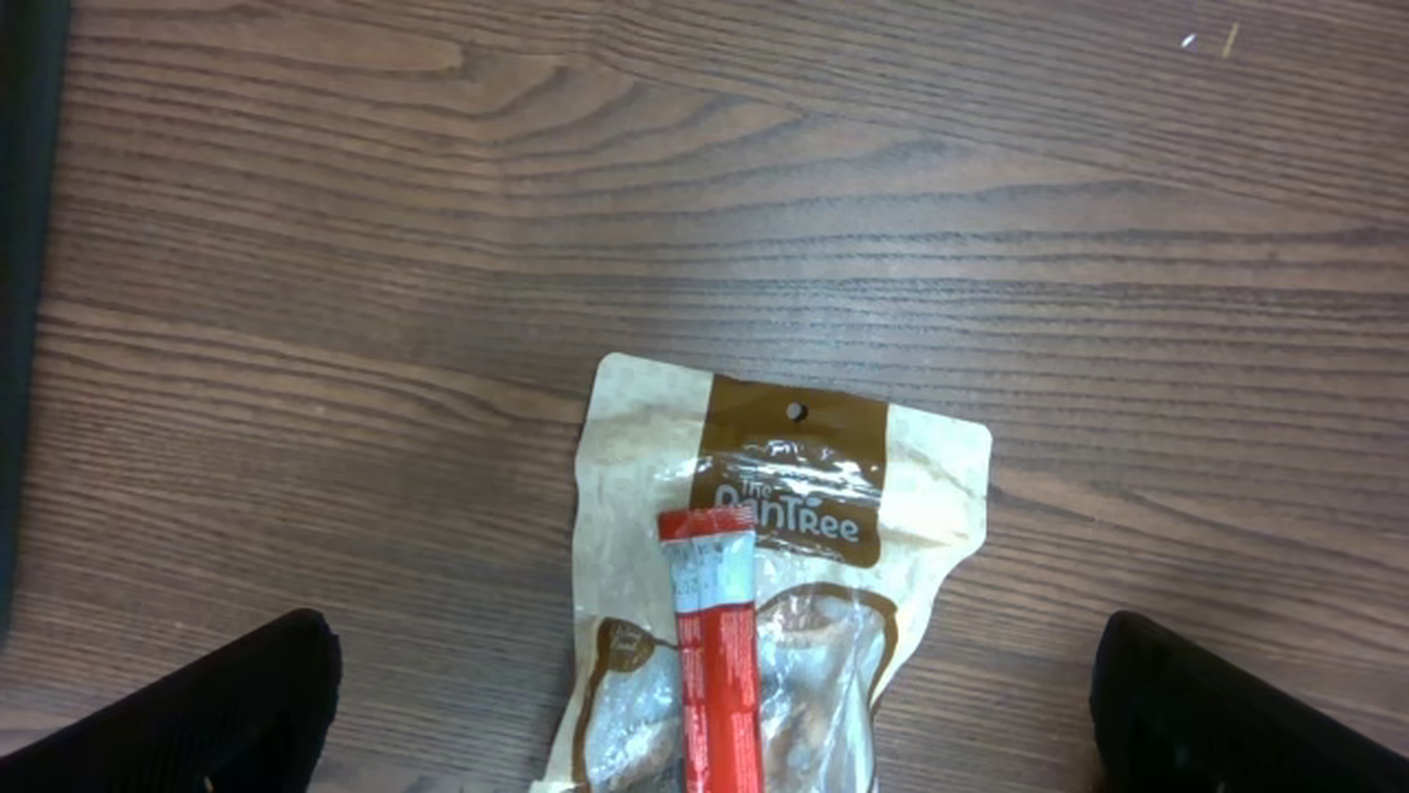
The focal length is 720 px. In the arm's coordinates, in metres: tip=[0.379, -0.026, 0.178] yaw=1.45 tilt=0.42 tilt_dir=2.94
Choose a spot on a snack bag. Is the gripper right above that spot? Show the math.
Snack bag: at (853, 472)
Where the gripper would land: (687, 476)
Offset right in the image ≈ 0.060 m
Offset up in the image ≈ 0.000 m
Image right, in the arm's axes = (cos(yaw), sin(yaw)) = (cos(1.45), sin(1.45)) = (0.121, 0.993)
Image up, in the arm's axes = (-sin(yaw), cos(yaw)) = (-0.993, 0.121)
Move = offset right · image right + offset up · image up = 0.060 · (0.121, 0.993) + 0.000 · (-0.993, 0.121) = (0.007, 0.060) m
Target = tip + move = (0.379, -0.026) + (0.007, 0.060) = (0.386, 0.034) m
Distance to move = √(0.007² + 0.060²) = 0.060 m
Lined up (within 0.02 m)? 0.060 ≥ 0.02, so no
